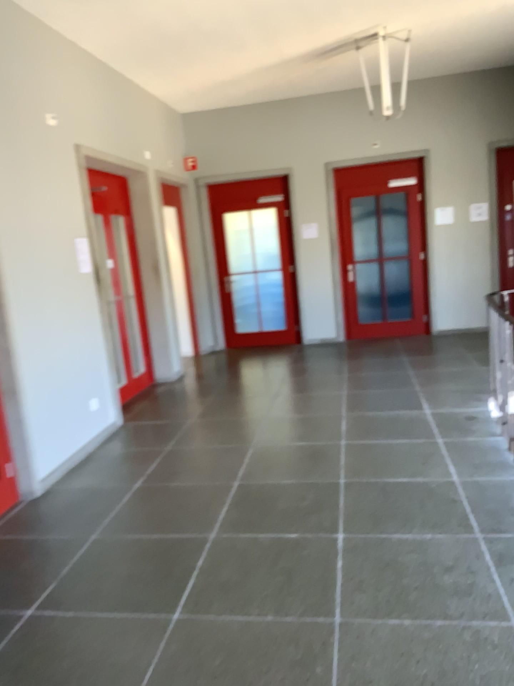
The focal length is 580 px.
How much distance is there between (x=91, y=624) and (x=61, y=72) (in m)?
4.22

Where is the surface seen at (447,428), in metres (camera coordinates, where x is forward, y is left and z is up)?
(4.32, -1.43, -0.70)

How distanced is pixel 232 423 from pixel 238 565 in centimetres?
223

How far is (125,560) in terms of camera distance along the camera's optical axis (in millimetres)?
2924

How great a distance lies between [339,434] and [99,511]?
188 centimetres

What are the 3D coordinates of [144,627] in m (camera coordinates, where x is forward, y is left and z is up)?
(2.40, 0.46, -1.21)

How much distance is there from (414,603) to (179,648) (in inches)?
38.4

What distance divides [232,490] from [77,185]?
9.65ft

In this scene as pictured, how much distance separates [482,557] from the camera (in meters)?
2.68

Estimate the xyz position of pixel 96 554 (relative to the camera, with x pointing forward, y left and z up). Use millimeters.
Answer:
(3004, 830, -1141)

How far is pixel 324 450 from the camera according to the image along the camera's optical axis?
13.6 ft

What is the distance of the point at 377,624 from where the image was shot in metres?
2.28

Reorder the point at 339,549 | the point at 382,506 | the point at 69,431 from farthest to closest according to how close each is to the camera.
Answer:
the point at 69,431
the point at 382,506
the point at 339,549

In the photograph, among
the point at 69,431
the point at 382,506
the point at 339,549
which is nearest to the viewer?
the point at 339,549

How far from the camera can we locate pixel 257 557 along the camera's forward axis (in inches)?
112

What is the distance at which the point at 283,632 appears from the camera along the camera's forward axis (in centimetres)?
229

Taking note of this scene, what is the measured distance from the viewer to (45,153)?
436cm

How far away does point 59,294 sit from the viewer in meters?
4.44

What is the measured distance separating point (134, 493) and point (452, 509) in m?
1.94

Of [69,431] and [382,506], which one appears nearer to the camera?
[382,506]

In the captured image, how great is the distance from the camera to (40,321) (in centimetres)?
414

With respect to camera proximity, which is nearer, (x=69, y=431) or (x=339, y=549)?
(x=339, y=549)
